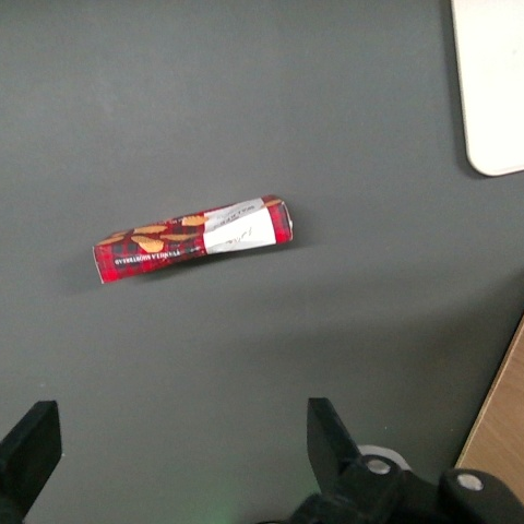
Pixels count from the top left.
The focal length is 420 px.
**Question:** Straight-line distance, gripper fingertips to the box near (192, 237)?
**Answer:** roughly 29.9 centimetres

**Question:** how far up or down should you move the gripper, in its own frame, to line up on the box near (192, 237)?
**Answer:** 3.6 centimetres up

